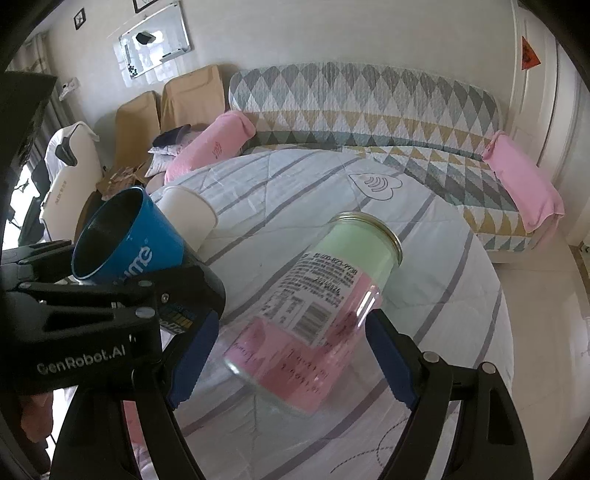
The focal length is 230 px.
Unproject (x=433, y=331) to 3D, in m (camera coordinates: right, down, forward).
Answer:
(0.115, 0.063, 0.149)

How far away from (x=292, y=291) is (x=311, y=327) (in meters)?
0.024

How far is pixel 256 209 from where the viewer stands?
10.48 inches

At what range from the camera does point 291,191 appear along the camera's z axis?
0.911ft

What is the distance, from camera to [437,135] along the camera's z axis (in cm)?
90.0

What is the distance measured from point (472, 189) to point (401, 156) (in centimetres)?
38.3

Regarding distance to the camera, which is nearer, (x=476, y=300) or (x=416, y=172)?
(x=476, y=300)

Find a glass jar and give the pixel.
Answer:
(317, 310)

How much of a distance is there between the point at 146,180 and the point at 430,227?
1.430 m

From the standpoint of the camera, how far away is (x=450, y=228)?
20.9 centimetres

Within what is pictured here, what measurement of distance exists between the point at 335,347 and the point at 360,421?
72 mm

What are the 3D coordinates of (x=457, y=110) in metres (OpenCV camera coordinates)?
(0.878, -0.755, 0.777)

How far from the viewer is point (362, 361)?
14.8 centimetres

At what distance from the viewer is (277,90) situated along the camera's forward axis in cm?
95.5

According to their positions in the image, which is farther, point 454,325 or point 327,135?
point 327,135

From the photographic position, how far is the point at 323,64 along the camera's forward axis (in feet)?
2.887

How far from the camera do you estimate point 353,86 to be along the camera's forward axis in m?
0.875

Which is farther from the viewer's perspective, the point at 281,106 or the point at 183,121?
the point at 183,121
